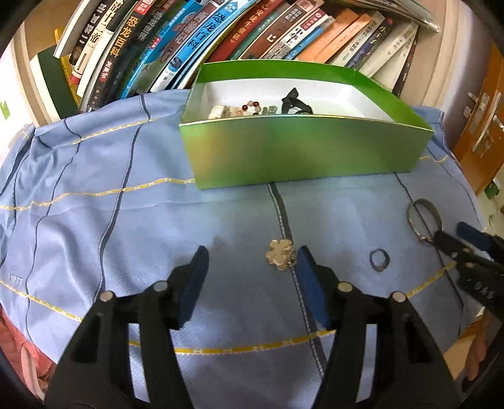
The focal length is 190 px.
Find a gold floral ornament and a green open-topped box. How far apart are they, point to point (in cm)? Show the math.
Gold floral ornament: pixel (282, 254), depth ≈ 14.2 cm
Green open-topped box: pixel (359, 130), depth ≈ 14.2 cm
Difference in the image plane ≈ 12.4 cm
Depth difference = 14.2 − 14.2 = 0.0 cm
Distance = √(difference in the image plane² + depth difference²) = √(12.4² + 0.0²) = 12.4 cm
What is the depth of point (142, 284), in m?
0.125
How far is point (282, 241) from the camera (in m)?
0.149
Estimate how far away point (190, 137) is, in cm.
13.2
